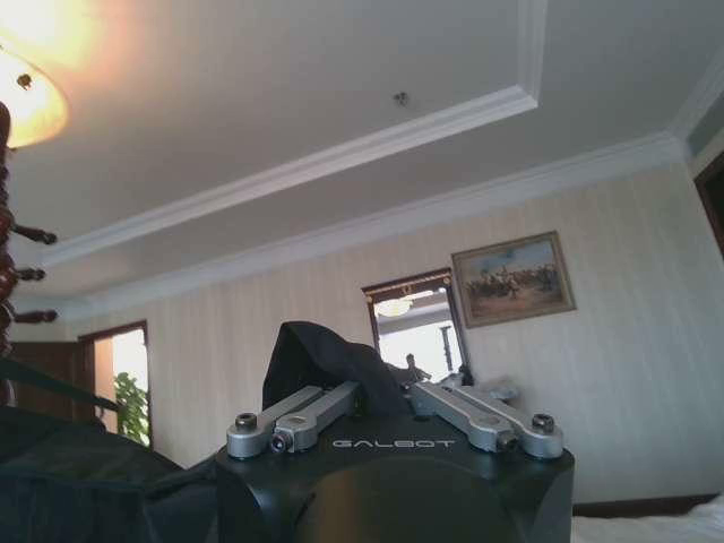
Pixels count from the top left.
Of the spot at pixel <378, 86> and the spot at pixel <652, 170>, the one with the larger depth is the spot at pixel <652, 170>.
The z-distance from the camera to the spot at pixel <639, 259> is 10 feet.
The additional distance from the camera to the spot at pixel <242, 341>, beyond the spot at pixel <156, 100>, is 6 feet.
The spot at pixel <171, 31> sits 6 feet from the camera.
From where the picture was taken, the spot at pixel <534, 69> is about 7 feet away.
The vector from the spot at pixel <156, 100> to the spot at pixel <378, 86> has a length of 4 feet.
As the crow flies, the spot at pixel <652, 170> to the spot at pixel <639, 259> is 2 feet.
